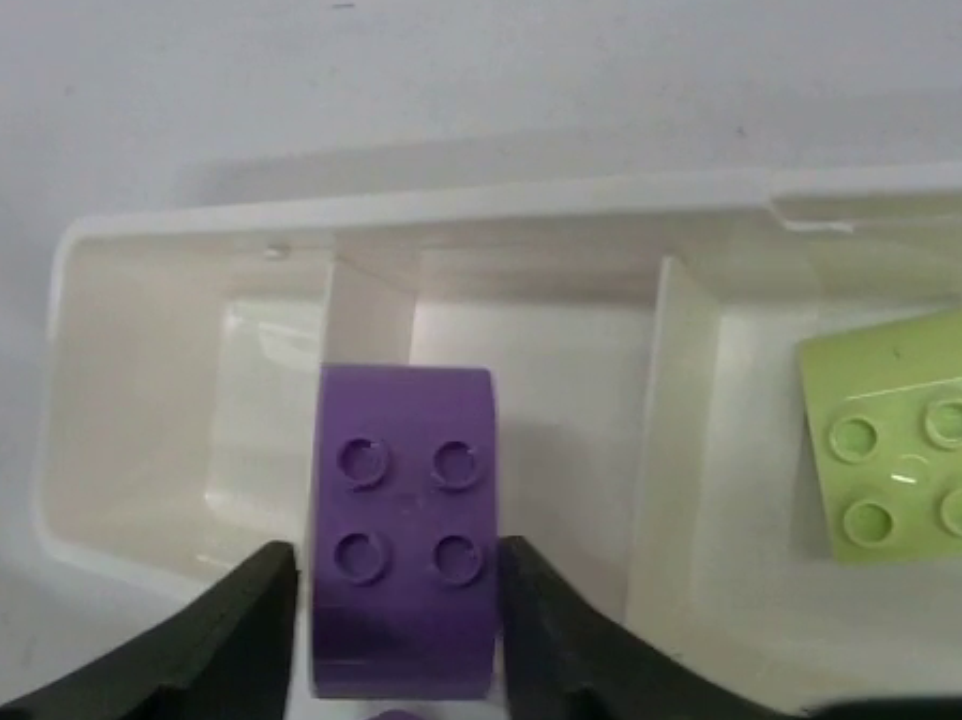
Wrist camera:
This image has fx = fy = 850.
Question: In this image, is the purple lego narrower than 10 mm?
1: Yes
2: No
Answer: 2: No

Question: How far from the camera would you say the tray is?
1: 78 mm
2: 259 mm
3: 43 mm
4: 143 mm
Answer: 2: 259 mm

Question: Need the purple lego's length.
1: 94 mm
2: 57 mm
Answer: 2: 57 mm

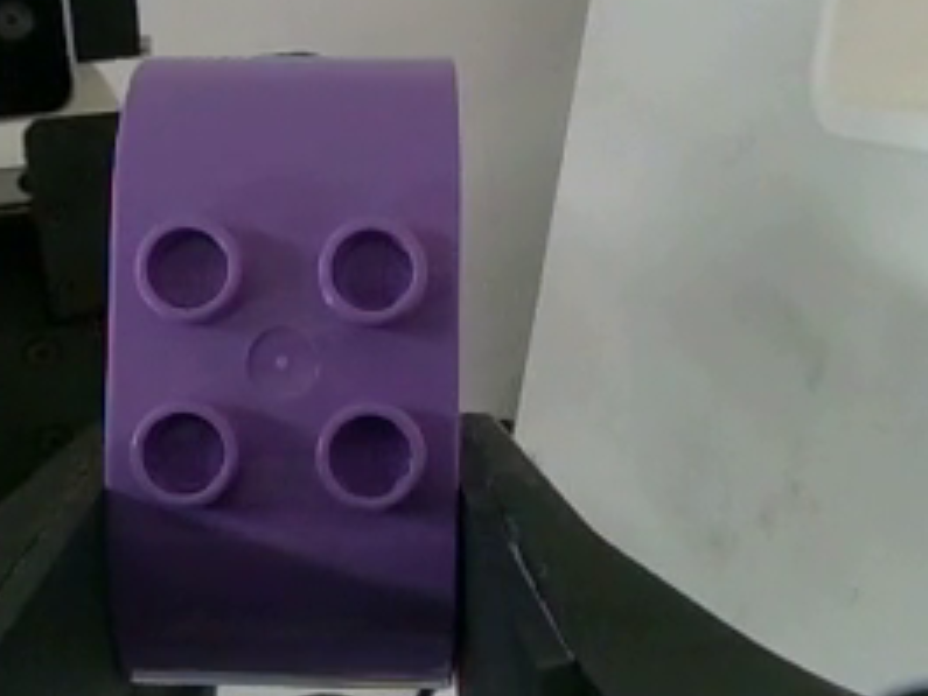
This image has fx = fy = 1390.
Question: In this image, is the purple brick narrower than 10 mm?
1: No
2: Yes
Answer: 1: No

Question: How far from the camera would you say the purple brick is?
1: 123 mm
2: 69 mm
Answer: 1: 123 mm

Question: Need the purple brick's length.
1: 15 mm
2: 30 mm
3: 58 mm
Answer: 3: 58 mm

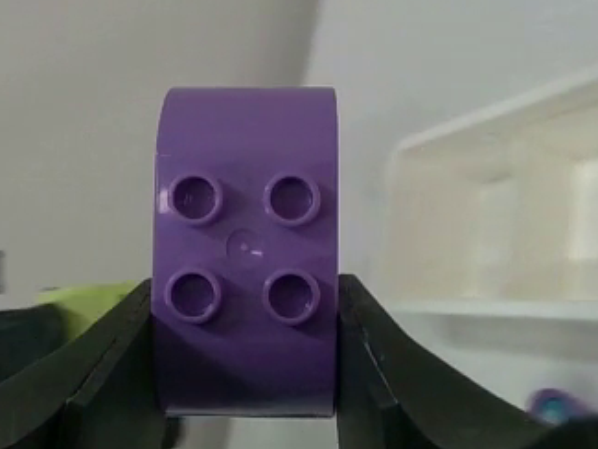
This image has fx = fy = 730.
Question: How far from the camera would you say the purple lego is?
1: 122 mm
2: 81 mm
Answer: 1: 122 mm

